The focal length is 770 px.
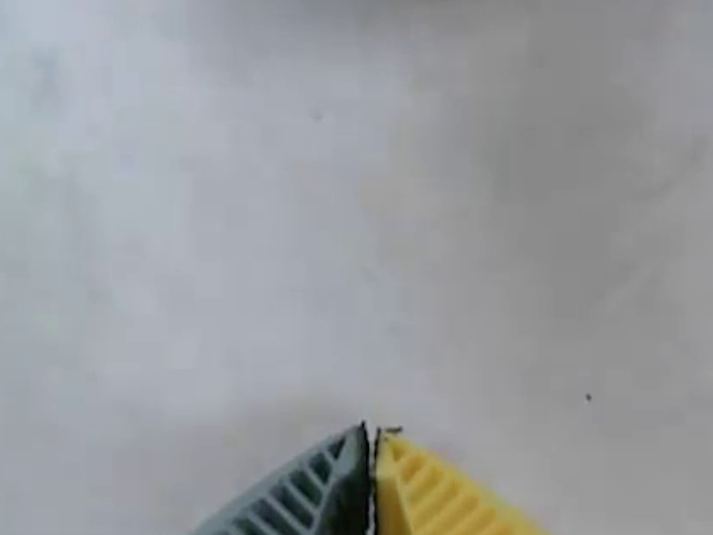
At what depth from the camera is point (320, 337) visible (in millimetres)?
141

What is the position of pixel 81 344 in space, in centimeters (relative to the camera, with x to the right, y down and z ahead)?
(-5.1, 1.4, 14.7)

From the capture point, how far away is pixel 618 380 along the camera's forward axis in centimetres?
13.2

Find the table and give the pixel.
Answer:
(638, 161)

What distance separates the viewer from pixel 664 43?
0.472 feet

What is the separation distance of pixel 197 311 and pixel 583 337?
0.232ft

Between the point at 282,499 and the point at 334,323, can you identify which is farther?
the point at 334,323

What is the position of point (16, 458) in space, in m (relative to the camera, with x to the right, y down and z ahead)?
(-0.062, 0.035, 0.144)

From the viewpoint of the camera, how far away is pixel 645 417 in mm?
130

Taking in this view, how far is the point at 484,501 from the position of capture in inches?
4.16

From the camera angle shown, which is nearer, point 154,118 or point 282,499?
point 282,499

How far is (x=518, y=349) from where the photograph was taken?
5.35 inches

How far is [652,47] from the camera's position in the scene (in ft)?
0.472

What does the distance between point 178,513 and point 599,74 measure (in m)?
0.111

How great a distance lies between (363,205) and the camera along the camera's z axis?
14.5 cm

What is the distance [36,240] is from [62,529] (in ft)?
0.176

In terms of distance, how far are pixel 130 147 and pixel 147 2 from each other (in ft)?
0.098
